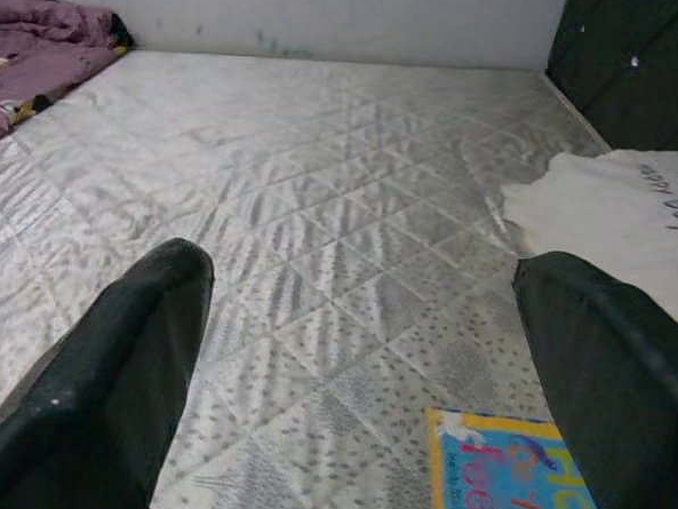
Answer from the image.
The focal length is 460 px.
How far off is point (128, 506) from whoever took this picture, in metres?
I'd say 0.067 metres.
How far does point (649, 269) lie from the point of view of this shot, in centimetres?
It's roughly 52.2 centimetres from the lens.
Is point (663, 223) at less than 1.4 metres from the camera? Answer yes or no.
Yes
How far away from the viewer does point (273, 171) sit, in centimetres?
Point (273, 171) sits about 91.4 centimetres away.
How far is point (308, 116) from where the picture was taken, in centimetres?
It's roughly 112.0 centimetres from the lens.
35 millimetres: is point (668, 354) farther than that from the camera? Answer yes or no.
Yes
